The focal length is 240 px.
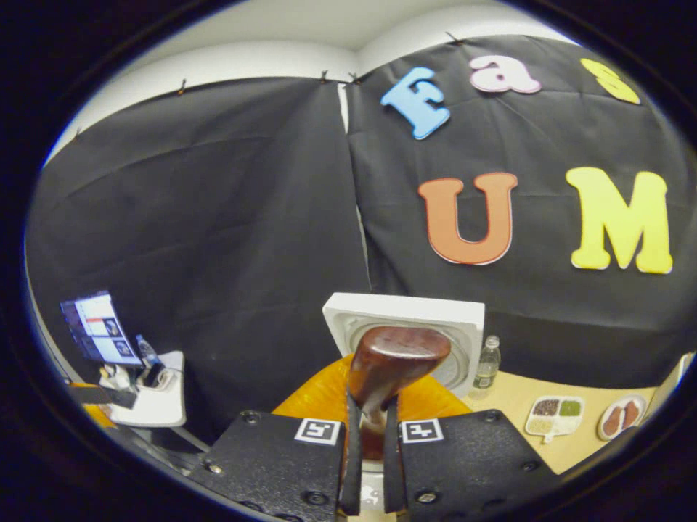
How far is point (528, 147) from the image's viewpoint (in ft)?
1.464

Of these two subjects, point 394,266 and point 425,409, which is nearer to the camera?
point 425,409

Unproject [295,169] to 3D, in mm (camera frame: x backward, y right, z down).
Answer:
(-856, -216, -413)

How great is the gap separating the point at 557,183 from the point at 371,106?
2.652 feet

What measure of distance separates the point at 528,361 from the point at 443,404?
0.739 metres

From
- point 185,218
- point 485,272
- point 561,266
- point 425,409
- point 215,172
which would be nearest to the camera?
point 425,409

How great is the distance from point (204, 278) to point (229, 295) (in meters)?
0.133

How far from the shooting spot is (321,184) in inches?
34.65

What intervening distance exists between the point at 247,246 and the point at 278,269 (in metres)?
0.187

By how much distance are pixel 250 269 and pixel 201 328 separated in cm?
36.0

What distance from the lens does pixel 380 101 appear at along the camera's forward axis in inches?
30.15

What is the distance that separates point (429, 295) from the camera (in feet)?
2.582

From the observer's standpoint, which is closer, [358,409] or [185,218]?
[358,409]

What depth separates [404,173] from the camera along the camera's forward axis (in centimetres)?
78.9

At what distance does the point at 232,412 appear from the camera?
0.759 meters

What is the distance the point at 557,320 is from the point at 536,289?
132mm

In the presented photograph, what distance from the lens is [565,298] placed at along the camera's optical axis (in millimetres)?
431

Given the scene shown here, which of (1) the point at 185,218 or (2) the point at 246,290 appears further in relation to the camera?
(2) the point at 246,290

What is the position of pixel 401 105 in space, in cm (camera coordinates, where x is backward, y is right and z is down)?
(-68.4, 18.4, -67.1)

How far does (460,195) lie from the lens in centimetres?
64.9

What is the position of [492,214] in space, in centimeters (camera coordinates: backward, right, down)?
(-58.6, 42.1, -15.8)

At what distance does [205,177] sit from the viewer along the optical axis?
803mm

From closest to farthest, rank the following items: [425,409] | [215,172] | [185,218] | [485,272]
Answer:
[425,409] < [485,272] < [185,218] < [215,172]
